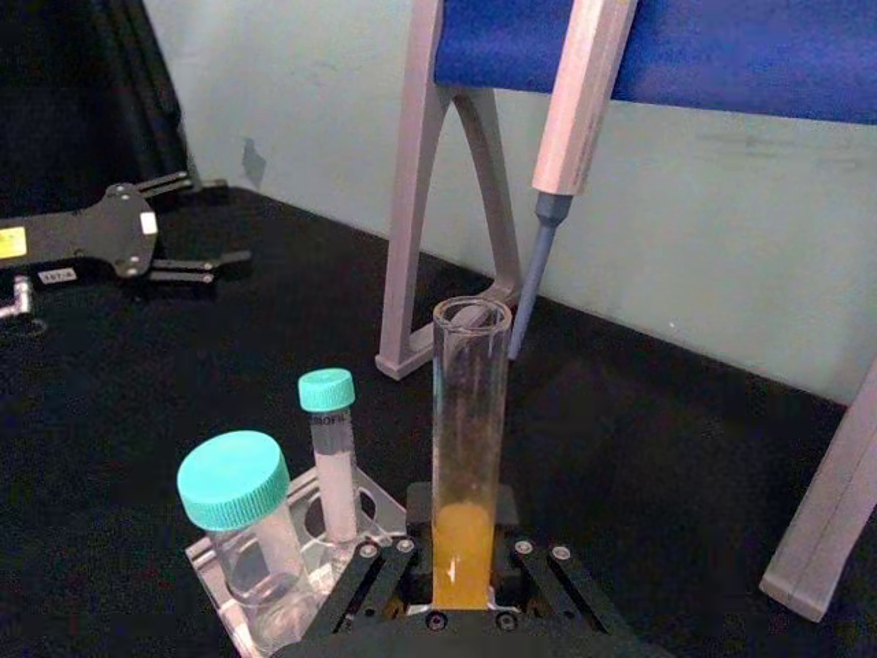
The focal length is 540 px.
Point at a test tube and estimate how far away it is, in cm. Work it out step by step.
Location: (470, 357)
Edges: (433, 453), (499, 453)
Apparent size = 499 - 433 = 66 px
True size ≈ 1.5 cm
Distance = focal length * true size / apparent size = 540 * 1.5 / 66 = 12.3 cm
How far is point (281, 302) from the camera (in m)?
0.52
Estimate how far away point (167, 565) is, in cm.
28.1
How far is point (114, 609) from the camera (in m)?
0.26
